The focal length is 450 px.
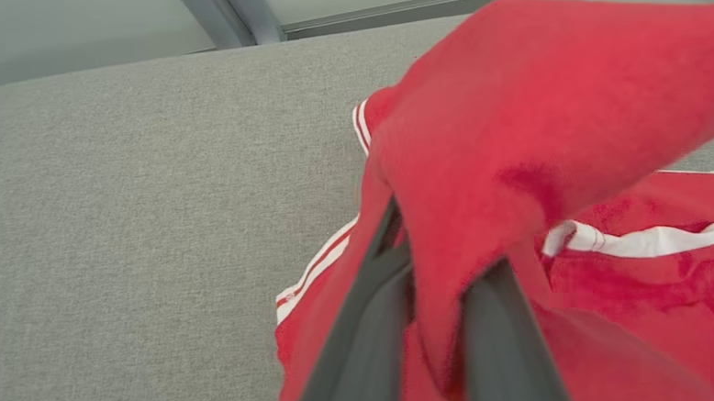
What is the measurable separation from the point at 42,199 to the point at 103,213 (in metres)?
0.055

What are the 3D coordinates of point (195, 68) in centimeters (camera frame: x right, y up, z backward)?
(-13.5, 11.2, -39.3)

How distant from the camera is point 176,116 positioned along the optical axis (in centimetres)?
37.1

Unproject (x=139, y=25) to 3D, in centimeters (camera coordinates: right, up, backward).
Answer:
(-32.6, 26.4, -70.0)

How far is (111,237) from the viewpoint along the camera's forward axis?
0.340m

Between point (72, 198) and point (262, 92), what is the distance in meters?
0.157

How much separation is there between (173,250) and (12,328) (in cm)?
11.7

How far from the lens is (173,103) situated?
37.8 cm

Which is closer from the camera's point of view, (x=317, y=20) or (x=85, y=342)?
(x=85, y=342)

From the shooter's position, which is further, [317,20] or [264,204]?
[317,20]

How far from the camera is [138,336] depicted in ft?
1.025

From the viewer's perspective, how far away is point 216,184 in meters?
0.338

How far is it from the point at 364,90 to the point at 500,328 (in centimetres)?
29.7

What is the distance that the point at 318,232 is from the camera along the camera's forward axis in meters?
0.310

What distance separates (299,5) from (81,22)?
0.316 m

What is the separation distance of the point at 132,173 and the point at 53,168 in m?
0.070

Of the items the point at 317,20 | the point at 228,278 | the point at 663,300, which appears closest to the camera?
the point at 663,300

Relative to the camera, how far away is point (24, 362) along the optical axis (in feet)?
1.062

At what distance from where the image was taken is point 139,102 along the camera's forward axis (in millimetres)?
386

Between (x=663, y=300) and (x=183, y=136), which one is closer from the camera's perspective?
(x=663, y=300)

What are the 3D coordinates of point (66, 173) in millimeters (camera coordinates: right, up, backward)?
(-218, 21, -369)

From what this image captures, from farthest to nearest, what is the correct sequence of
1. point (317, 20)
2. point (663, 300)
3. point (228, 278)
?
point (317, 20)
point (228, 278)
point (663, 300)

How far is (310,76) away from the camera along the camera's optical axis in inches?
14.33
